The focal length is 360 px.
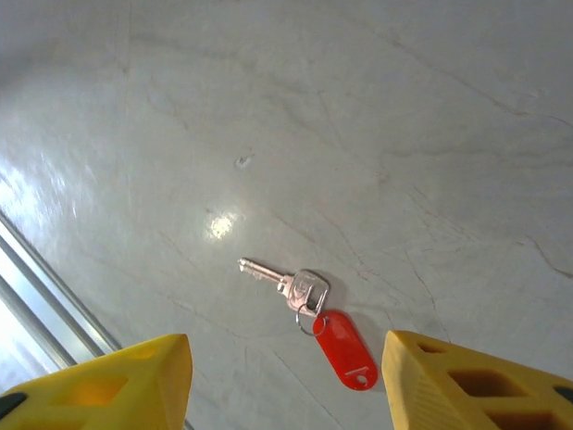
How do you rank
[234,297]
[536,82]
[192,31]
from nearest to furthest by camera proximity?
[536,82], [192,31], [234,297]

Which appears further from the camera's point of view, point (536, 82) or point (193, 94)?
point (193, 94)

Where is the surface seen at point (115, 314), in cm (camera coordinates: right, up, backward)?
(-11.8, -6.9, -24.8)

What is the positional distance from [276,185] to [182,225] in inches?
2.54

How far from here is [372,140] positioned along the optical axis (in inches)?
6.80

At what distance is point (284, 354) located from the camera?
212 millimetres

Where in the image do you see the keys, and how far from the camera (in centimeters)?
[307,309], 20.1 centimeters

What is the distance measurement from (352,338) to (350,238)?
0.055m

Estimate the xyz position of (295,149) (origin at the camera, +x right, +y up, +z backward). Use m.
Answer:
(0.005, 0.033, -0.185)

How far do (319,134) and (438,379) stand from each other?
13.3cm

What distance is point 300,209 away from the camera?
0.191 meters

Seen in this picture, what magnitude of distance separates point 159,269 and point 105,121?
96 mm

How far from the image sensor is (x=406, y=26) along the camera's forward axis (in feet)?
0.519

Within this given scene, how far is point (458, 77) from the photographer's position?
0.513 ft

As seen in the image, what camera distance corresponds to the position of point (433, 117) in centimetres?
16.3

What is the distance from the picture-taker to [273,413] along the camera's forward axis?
22.3 cm

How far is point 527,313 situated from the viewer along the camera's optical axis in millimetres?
167

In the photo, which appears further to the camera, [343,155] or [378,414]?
[378,414]
